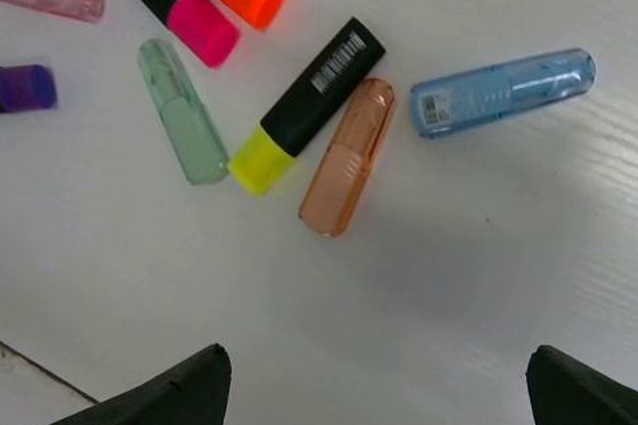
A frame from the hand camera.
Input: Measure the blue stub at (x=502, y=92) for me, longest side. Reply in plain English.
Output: Estimated 85 millimetres.
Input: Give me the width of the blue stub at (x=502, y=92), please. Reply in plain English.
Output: Roughly 24 millimetres.
